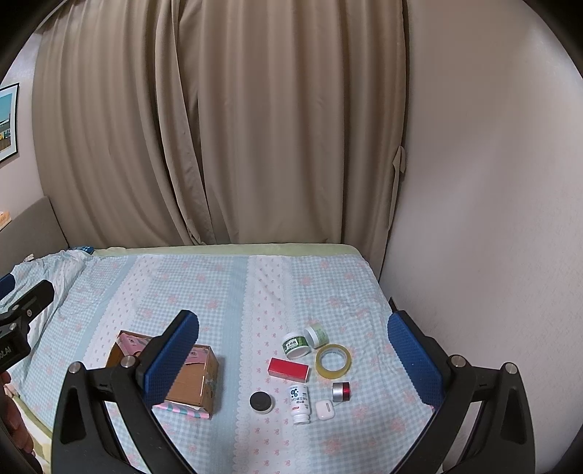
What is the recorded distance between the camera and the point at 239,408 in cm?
45.0

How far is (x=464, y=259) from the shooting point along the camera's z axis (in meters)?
0.52

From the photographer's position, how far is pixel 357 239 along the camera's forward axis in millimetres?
1111

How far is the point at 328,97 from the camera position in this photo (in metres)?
0.71

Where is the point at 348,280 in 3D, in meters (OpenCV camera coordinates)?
(0.220, 0.121, 0.849)

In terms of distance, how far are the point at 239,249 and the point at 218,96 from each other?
68.5cm

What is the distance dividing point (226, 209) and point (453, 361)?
104.3cm

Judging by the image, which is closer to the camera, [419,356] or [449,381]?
[449,381]

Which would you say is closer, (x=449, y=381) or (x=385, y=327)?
(x=449, y=381)

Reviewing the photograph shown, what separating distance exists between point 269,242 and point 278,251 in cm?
8.4

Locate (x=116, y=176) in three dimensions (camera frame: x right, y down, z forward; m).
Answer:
(-0.853, -0.354, 0.800)

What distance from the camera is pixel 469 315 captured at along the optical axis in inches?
18.65

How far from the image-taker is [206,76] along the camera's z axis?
636 mm

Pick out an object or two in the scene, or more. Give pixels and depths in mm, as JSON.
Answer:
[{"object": "tape roll", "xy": [333, 360], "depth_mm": 575}, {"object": "white earbud case", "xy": [324, 409], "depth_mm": 447}, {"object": "black-lidded jar", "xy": [261, 402], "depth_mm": 443}, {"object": "white pill bottle", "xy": [300, 401], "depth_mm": 442}, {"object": "bed", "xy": [219, 284], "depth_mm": 816}, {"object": "red box", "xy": [289, 368], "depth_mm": 525}]

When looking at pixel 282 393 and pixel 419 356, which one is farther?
pixel 282 393

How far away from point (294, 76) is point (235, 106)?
25.6cm

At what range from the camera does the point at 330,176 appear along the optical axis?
35.68 inches

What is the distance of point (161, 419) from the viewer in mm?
382
